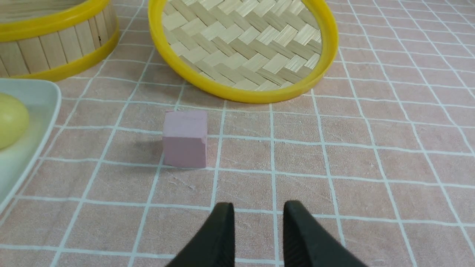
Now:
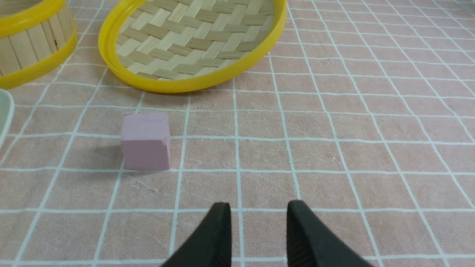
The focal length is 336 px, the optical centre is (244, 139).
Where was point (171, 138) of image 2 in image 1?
[208, 136]
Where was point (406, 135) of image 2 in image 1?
[447, 146]
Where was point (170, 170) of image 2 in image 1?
[207, 168]
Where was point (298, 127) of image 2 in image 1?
[334, 132]
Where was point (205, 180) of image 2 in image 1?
[241, 180]
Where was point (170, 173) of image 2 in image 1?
[206, 171]
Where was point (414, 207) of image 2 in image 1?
[455, 221]
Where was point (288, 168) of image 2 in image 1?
[324, 173]
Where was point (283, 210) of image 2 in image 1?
[317, 215]
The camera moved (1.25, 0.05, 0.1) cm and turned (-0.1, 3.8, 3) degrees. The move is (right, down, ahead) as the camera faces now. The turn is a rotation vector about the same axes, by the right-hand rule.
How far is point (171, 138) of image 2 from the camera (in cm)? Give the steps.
Same point in image 1: (208, 136)
Lens distortion: small
With the camera's turn undone = (208, 136) rotated by (0.1, -3.8, -3) degrees = (185, 138)
Parallax in x = 185 - 171 = 14 px
Pixels from centre = 185 - 244 = -59 px
Depth = (focal length · move right - pixels from centre · move ahead) / parallax = (336 · 1.25 - (-59) · 0.1) / 14 = (420 - (-5.9)) / 14 = 425.9 / 14 = 30.4 cm
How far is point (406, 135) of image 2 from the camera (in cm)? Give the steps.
Same point in image 1: (447, 146)
Lens distortion: small
With the camera's turn undone = (447, 146) rotated by (0.1, -3.8, -3) degrees = (418, 135)
Parallax in x = 418 - 406 = 12 px
Pixels from centre = 418 - 244 = 174 px
Depth = (focal length · move right - pixels from centre · move ahead) / parallax = (336 · 1.25 - 174 · 0.1) / 12 = (420 - 17.4) / 12 = 402.6 / 12 = 33.6 cm
